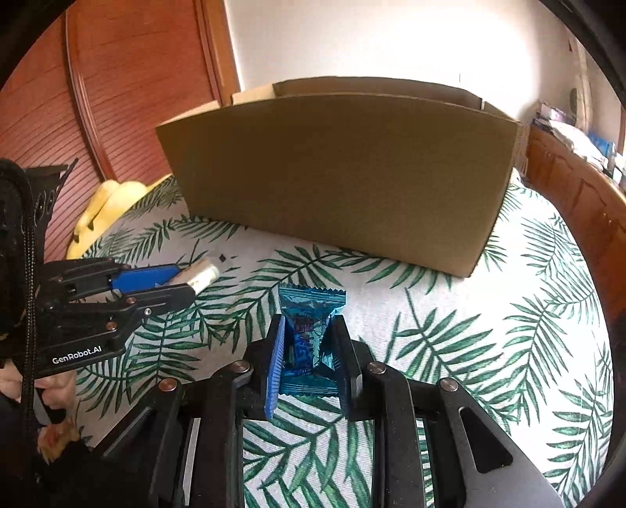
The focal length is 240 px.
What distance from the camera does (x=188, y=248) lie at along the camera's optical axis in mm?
229

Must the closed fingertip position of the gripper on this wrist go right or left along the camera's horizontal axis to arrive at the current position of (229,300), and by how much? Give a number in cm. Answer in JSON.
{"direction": "left", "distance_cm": 6.0}

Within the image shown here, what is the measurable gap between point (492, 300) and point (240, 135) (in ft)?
0.738

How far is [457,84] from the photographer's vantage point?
117.4cm

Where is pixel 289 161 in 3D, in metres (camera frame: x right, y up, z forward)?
(-0.012, 0.067, 0.157)

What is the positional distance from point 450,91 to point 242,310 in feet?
1.163

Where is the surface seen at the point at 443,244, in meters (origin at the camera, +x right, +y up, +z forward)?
(0.095, 0.010, 0.148)

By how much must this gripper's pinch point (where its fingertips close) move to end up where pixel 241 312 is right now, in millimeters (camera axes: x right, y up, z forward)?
(-48, -2, 37)

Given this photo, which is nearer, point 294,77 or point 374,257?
point 374,257

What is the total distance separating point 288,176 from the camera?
0.167 metres

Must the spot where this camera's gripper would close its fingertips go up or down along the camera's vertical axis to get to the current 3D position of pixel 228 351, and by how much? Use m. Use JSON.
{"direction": "down", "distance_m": 0.025}

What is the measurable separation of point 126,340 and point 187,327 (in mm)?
60

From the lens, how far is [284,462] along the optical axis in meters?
0.092

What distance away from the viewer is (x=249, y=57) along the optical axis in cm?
152.9

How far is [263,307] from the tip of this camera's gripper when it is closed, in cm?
5.0

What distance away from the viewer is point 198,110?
227 millimetres

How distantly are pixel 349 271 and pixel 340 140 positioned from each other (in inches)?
3.77

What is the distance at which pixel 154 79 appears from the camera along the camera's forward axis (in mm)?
623

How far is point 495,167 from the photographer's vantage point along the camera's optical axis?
9.4 cm

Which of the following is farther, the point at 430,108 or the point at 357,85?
the point at 357,85

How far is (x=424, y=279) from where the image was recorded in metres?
0.165

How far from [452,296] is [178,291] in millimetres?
194

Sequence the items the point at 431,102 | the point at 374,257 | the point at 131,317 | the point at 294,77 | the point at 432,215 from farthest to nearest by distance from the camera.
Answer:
the point at 294,77 → the point at 374,257 → the point at 432,215 → the point at 131,317 → the point at 431,102

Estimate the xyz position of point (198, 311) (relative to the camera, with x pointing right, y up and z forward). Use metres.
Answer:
(-0.084, -0.041, 0.170)

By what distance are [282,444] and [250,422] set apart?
0.074ft

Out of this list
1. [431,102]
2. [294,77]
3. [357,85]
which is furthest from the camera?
[294,77]

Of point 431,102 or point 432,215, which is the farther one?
point 432,215
